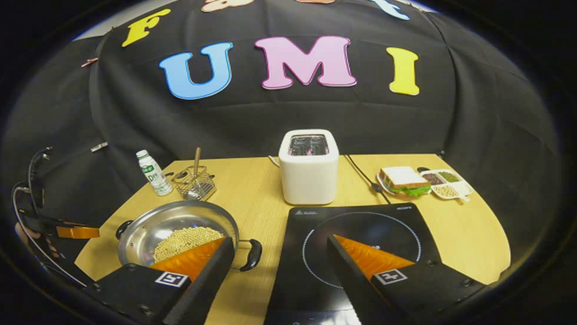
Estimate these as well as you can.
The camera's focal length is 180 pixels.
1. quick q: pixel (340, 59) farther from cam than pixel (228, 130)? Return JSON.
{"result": false}
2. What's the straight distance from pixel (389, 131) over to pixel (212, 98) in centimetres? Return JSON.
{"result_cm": 76}
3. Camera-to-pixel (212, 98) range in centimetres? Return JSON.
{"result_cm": 64}
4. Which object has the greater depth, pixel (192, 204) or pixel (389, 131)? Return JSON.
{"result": "pixel (389, 131)"}
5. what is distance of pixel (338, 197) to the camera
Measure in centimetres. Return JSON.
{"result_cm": 43}
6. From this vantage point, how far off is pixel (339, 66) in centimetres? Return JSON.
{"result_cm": 54}
